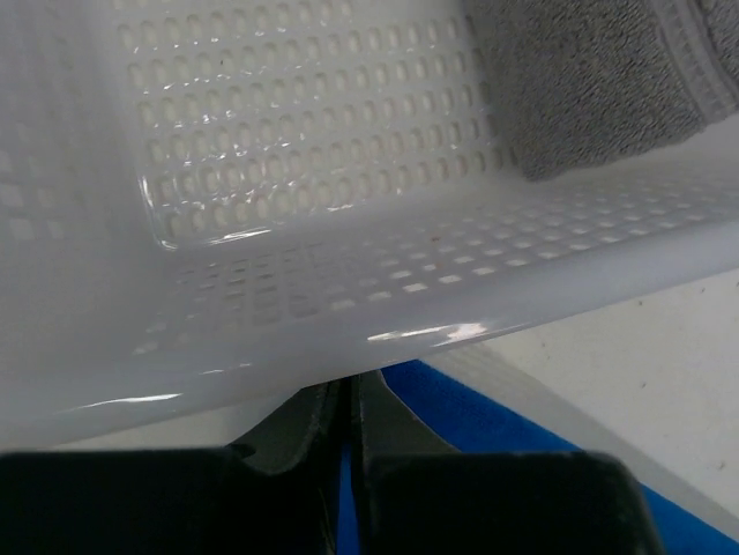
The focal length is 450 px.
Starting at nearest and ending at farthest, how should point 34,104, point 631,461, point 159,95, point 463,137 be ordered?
point 34,104 < point 159,95 < point 463,137 < point 631,461

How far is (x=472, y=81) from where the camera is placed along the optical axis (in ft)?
0.69

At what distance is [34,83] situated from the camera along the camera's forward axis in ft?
0.52

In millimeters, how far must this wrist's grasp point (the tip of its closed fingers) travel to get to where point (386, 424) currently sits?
64

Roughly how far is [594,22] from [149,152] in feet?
0.56

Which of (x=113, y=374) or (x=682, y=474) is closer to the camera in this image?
(x=113, y=374)

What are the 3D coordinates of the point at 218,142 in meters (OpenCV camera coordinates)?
(-0.069, -0.060, 0.194)

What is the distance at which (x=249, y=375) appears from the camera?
10.3 cm

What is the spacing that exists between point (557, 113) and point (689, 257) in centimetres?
6.5

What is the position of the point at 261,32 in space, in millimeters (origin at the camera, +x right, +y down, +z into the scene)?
(-50, -107, 193)

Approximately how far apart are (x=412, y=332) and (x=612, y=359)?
179mm

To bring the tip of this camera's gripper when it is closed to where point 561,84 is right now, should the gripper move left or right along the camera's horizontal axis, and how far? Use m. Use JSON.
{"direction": "right", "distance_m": 0.070}

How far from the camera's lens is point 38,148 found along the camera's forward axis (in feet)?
0.50

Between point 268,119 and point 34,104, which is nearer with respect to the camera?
point 34,104

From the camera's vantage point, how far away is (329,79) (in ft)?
0.66

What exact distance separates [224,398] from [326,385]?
0.02 metres

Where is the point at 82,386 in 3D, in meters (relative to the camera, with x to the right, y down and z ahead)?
(-0.065, 0.023, 0.099)

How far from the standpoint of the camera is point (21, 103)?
0.497 feet

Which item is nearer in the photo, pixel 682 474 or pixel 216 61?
pixel 216 61

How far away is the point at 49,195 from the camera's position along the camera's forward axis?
15.2 centimetres

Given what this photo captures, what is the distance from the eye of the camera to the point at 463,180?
214 mm

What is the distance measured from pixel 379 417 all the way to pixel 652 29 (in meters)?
0.13

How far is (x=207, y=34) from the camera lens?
18.9 cm

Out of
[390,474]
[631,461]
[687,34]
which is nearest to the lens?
[390,474]

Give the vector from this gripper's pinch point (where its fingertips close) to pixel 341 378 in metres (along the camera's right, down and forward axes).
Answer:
(-0.001, 0.000, -0.036)

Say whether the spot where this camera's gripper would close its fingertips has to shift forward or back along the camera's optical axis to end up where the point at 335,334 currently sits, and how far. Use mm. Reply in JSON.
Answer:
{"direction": "back", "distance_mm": 41}

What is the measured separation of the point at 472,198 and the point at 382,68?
0.07m
